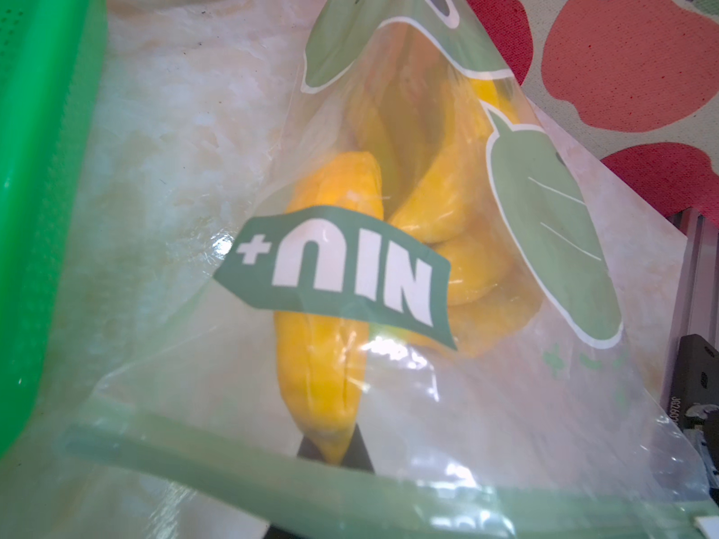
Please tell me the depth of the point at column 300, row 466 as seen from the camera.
That's 7.3 centimetres.
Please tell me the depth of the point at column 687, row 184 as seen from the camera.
That's 41.8 centimetres.
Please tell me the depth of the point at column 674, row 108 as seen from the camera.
That's 38.2 centimetres.
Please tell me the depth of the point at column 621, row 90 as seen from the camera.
That's 40.0 centimetres.
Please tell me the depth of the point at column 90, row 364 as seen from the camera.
That's 14.1 centimetres.
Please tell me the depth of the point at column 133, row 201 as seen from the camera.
That's 17.8 centimetres.
